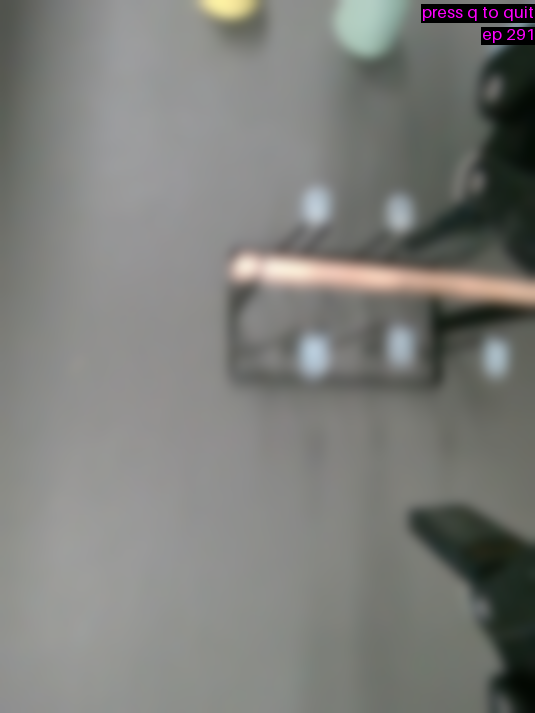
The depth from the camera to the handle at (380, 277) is 26 cm.
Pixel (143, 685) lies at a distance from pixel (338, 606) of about 20 cm.
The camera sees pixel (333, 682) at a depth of 43 cm.
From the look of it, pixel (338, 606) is 43 cm from the camera.
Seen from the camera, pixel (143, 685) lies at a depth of 40 cm.
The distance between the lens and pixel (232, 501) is 43 cm.
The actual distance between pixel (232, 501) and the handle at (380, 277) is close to 27 cm.
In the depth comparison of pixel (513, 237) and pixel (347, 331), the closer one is pixel (513, 237).
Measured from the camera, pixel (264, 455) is 43 cm away.
